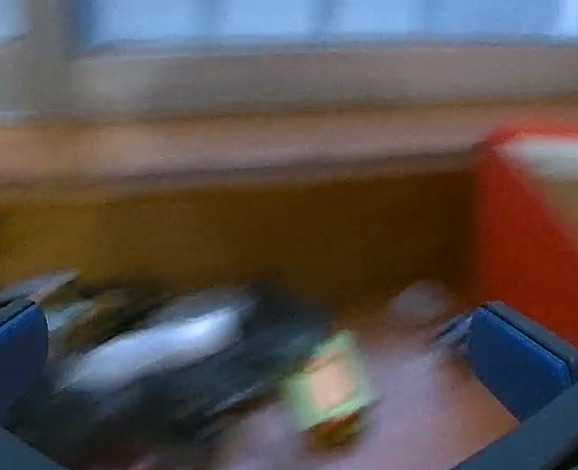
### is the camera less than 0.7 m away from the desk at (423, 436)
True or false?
True.

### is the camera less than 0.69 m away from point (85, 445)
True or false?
True.

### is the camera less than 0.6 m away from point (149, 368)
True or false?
True.

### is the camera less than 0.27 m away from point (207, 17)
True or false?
False.

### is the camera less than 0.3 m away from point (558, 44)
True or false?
False.

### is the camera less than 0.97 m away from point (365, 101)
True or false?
True.

